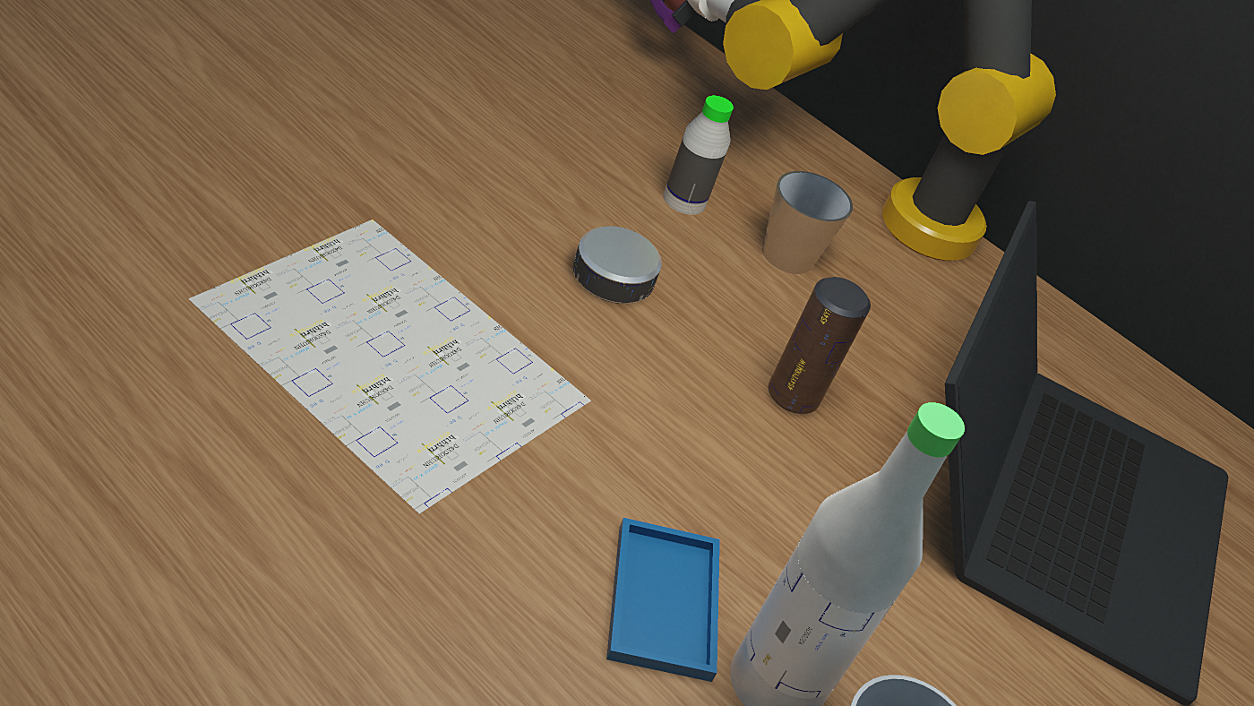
### Estimate the real-world distance between the bottle seen at x=844, y=573 and the point at x=679, y=275.
53.4 cm

### Length of the straight line joining the laptop seen at x=1077, y=500 and the can seen at x=819, y=344?
29.9 cm

### In terms of depth, which comes first from the camera: the can seen at x=819, y=344 or the bottle seen at x=844, y=573?
the bottle

### Find the depth of the point at x=744, y=118.
155.3 cm

### What depth would a depth sensor at the camera report for the laptop seen at x=1077, y=500?
118.7 cm

